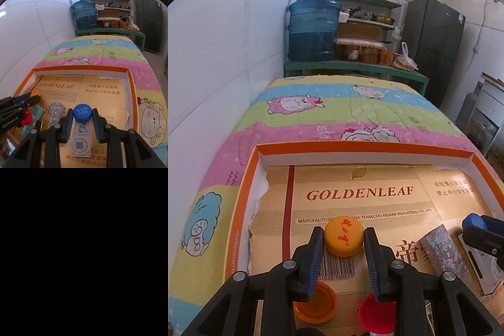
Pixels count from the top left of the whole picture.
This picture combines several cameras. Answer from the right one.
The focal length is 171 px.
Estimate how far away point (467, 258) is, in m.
0.128
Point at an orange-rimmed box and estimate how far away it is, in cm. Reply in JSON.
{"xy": [243, 198], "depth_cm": 12.3}
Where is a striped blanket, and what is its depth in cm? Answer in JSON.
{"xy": [348, 109], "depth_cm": 30.4}
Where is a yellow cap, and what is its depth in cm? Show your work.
Pixel: (344, 239)
Opposite edges: (344, 215), (344, 257)
Size in the image = 257 - 215 = 42 px
Physical size ≈ 3.1 cm
Distance = focal length · physical size / size in the image = 171 · 3.1 / 42 = 12.6 cm
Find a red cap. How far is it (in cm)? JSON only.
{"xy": [377, 312], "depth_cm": 8.1}
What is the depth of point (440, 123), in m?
0.335
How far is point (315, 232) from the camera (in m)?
0.112
